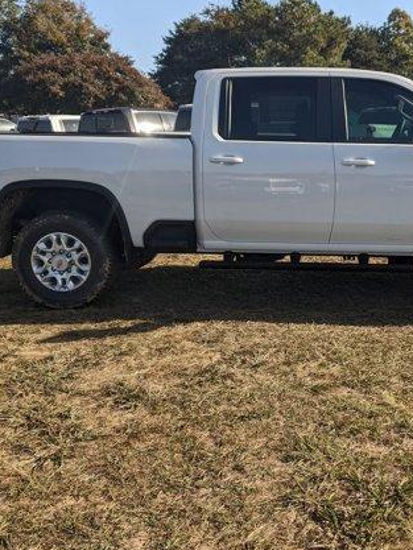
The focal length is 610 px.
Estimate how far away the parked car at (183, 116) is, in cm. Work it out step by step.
Edges: (185, 104), (181, 132)
Physical span: about 31.7 cm
Span in pixels = sqrt((185 - 181)^2 + (132 - 104)^2) = 28 px
Distance from the camera = focal length * physical span / span in pixels = 610 * 31.7 / 28 = 690.6 cm
